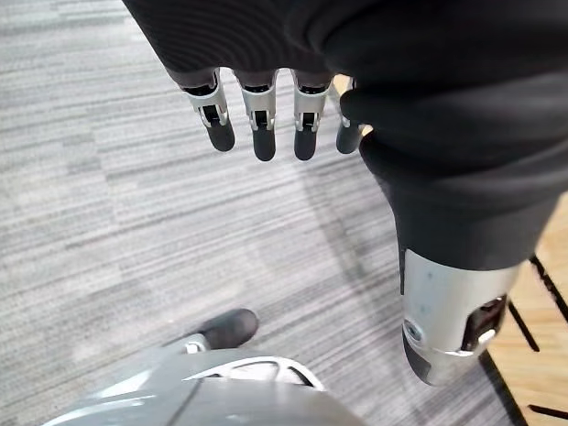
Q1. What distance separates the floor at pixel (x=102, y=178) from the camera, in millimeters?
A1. 614 millimeters

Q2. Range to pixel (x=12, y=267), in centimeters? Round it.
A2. 51 centimeters

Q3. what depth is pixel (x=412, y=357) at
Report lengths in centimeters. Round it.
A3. 10 centimeters

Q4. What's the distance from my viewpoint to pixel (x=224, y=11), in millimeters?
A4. 71 millimeters

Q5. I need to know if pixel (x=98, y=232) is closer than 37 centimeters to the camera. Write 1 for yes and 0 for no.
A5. 0

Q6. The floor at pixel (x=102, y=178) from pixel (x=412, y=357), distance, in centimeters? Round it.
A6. 69 centimeters

